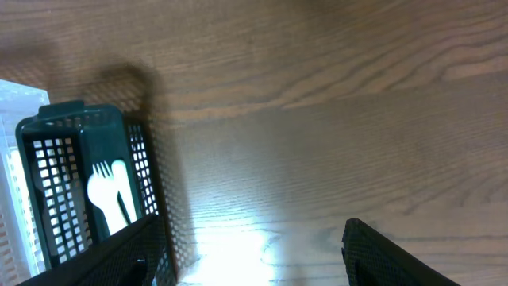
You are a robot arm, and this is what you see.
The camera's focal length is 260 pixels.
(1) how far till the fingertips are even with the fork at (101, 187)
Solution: Roughly 23.7 centimeters
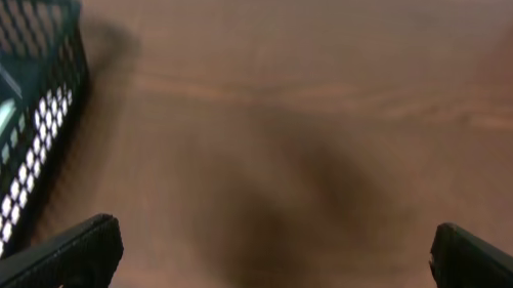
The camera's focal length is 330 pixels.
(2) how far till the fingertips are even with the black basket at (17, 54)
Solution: Roughly 25.5 centimeters
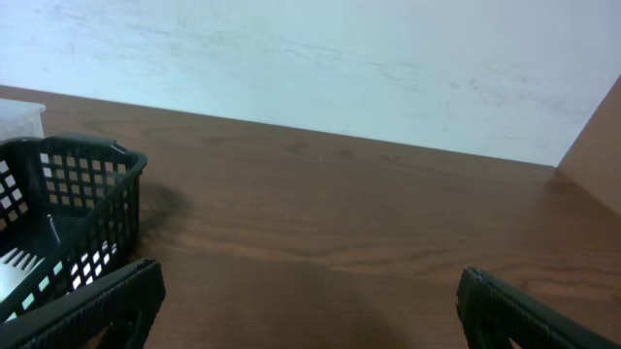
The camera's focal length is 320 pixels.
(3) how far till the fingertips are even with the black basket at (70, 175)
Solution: Roughly 20.6 centimeters
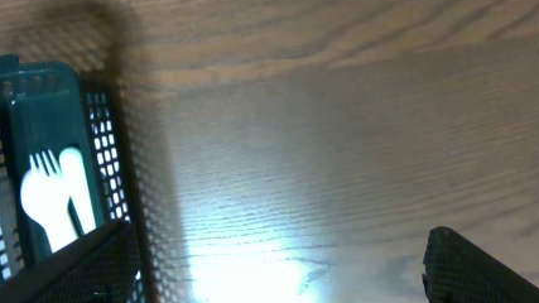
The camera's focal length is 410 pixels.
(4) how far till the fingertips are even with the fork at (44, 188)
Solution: Roughly 23.5 centimeters
